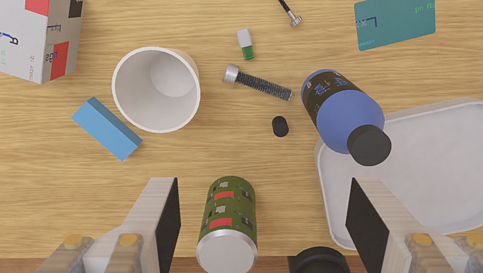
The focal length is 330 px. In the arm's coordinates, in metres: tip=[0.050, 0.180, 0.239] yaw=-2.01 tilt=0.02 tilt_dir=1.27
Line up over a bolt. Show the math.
Bolt: at (254, 82)
Spot straight below the gripper: (252, 68)
Gap right in the image ≈ 0.002 m
Gap up in the image ≈ -0.013 m
Image right, in the arm's axes = (cos(yaw), sin(yaw)) = (cos(-2.01), sin(-2.01)) = (-0.425, -0.905)
Image up, in the arm's axes = (-sin(yaw), cos(yaw)) = (0.905, -0.425)
Move = gap right × image right + gap up × image up = 0.002 × (-0.425, -0.905) + (-0.013) × (0.905, -0.425) = (-0.013, 0.004) m
New position = tip + move = (0.050, 0.180) + (-0.013, 0.004) = (0.037, 0.184) m
Length of the move = √((-0.013)² + 0.004²) = 0.014 m
Lined up before moving (within 0.02 m)? 0.014 < 0.02, so yes
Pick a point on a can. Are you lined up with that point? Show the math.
Can: at (228, 227)
Spot straight below the gripper: (252, 68)
Gap right in the image ≈ -0.024 m
Gap up in the image ≈ -0.144 m
Image right, in the arm's axes = (cos(yaw), sin(yaw)) = (cos(-2.01), sin(-2.01)) = (-0.425, -0.905)
Image up, in the arm's axes = (-sin(yaw), cos(yaw)) = (0.905, -0.425)
Move = gap right × image right + gap up × image up = -0.024 × (-0.425, -0.905) + (-0.144) × (0.905, -0.425) = (-0.120, 0.083) m
New position = tip + move = (0.050, 0.180) + (-0.120, 0.083) = (-0.070, 0.263) m
Length of the move = √((-0.120)² + 0.083²) = 0.146 m
Lined up (within 0.02 m)? 0.146 ≥ 0.02, so no
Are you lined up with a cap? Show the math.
Cap: at (279, 126)
Spot straight below the gripper: (252, 68)
Gap right in the image ≈ 0.032 m
Gap up in the image ≈ -0.064 m
Image right, in the arm's axes = (cos(yaw), sin(yaw)) = (cos(-2.01), sin(-2.01)) = (-0.425, -0.905)
Image up, in the arm's axes = (-sin(yaw), cos(yaw)) = (0.905, -0.425)
Move = gap right × image right + gap up × image up = 0.032 × (-0.425, -0.905) + (-0.064) × (0.905, -0.425) = (-0.072, -0.002) m
New position = tip + move = (0.050, 0.180) + (-0.072, -0.002) = (-0.022, 0.178) m
Length of the move = √((-0.072)² + (-0.002)²) = 0.072 m
Lined up (within 0.02 m)? 0.072 ≥ 0.02, so no
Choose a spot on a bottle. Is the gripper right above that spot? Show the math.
Bottle: at (346, 117)
Spot straight below the gripper: (252, 68)
Gap right in the image ≈ 0.075 m
Gap up in the image ≈ -0.014 m
Image right, in the arm's axes = (cos(yaw), sin(yaw)) = (cos(-2.01), sin(-2.01)) = (-0.425, -0.905)
Image up, in the arm's axes = (-sin(yaw), cos(yaw)) = (0.905, -0.425)
Move = gap right × image right + gap up × image up = 0.075 × (-0.425, -0.905) + (-0.014) × (0.905, -0.425) = (-0.045, -0.062) m
New position = tip + move = (0.050, 0.180) + (-0.045, -0.062) = (0.005, 0.118) m
Length of the move = √((-0.045)² + (-0.062)²) = 0.077 m
Lined up (within 0.02 m)? 0.077 ≥ 0.02, so no
